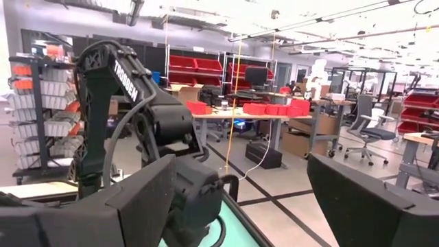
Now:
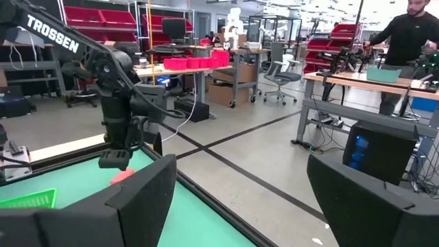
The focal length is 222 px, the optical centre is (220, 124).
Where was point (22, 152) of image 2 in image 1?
[119, 175]
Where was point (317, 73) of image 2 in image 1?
[422, 135]
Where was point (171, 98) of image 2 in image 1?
[243, 141]
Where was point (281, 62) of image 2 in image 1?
[370, 116]
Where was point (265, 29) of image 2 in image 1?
[351, 81]
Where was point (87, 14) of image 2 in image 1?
[185, 61]
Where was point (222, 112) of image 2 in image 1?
[295, 162]
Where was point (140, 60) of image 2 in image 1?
[222, 103]
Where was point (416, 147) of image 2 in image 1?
out of view
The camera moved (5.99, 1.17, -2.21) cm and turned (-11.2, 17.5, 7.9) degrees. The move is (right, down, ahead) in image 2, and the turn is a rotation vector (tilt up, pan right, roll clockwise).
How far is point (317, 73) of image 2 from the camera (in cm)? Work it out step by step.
Same point in image 1: (422, 135)
Lens distortion: small
With the camera's turn undone = (422, 135) rotated by (11.2, -17.5, -7.9) degrees = (322, 74)
Disparity in x = 322 - 317 = 5 px, too small to triangulate
Depth: about 240.1 cm
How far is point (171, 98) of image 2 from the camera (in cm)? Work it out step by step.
Same point in image 1: (243, 141)
Lens distortion: small
With the camera's turn undone = (243, 141) rotated by (11.2, -17.5, -7.9) degrees = (174, 99)
Disparity in x = 174 - 171 = 3 px, too small to triangulate
Depth: about 411.5 cm
